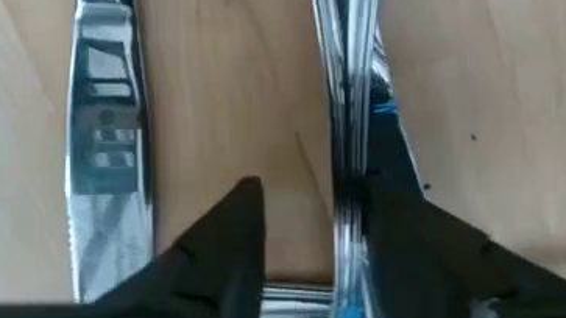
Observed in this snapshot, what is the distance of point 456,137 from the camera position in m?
0.114

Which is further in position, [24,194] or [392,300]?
[24,194]

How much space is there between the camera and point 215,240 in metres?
0.075

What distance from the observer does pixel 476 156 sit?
11.5cm

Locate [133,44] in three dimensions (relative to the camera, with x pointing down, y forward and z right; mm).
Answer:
(-24, 102, -31)

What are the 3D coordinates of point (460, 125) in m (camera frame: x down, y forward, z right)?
(-0.008, 0.113, 0.039)

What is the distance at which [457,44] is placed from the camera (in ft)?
0.349

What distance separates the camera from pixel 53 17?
102 mm

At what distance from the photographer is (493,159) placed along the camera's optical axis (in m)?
0.116

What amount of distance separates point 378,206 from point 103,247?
61mm

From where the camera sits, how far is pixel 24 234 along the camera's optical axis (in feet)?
0.390

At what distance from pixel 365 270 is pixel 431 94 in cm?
4.1

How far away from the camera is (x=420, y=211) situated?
0.088 metres

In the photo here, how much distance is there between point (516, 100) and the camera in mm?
111

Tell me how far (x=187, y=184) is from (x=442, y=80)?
0.200 feet

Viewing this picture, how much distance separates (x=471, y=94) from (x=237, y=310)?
7.0 cm

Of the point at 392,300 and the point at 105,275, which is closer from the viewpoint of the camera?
the point at 392,300

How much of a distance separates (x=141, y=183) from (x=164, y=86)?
0.071 feet

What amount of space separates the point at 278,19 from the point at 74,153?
52mm

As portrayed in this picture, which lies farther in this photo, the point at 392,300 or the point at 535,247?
the point at 535,247

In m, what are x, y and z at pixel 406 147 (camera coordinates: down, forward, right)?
(-0.003, 0.108, 0.026)
